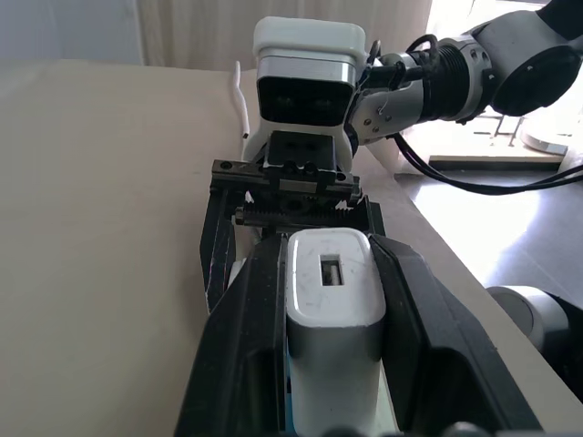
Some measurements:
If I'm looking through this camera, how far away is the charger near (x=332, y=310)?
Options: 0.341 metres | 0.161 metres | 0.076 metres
0.076 metres

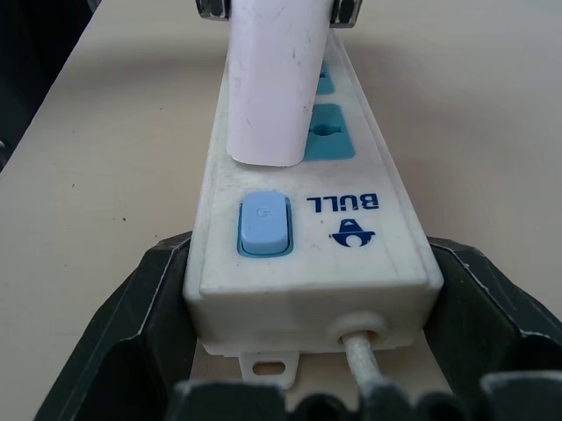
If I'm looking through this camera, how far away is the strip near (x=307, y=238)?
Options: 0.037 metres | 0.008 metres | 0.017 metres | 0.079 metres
0.079 metres

